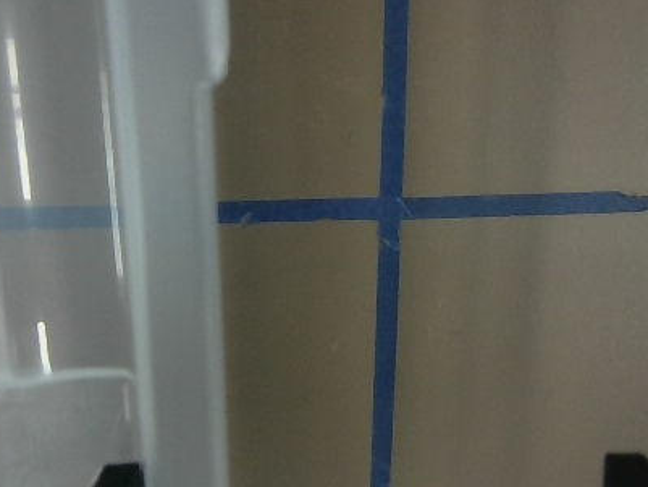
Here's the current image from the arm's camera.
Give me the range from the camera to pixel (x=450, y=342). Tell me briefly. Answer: It's about 14 inches away.
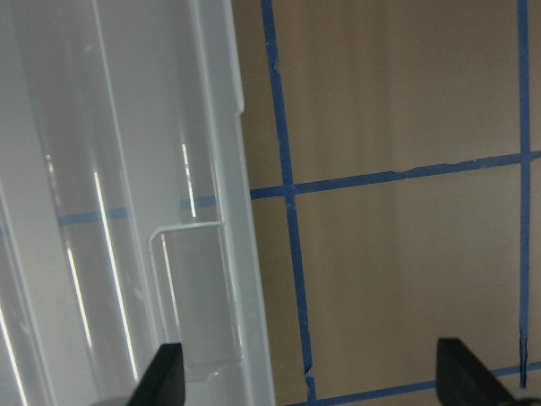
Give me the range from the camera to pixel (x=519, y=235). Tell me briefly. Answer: It's about 17 inches away.
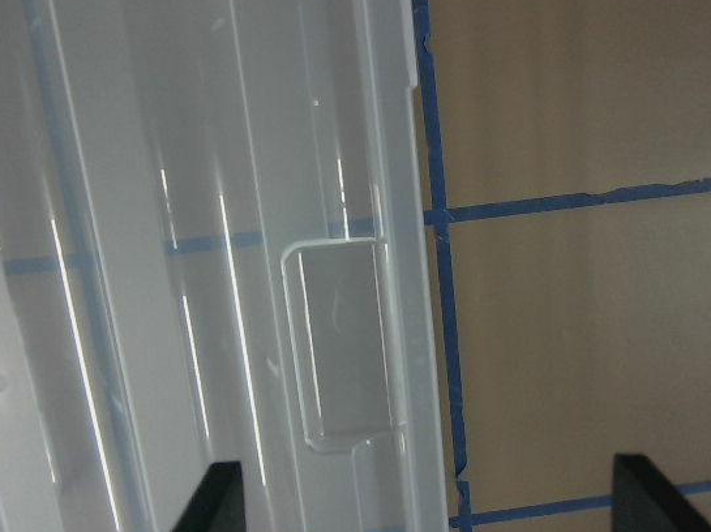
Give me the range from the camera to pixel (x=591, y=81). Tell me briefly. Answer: It's about 16 inches away.
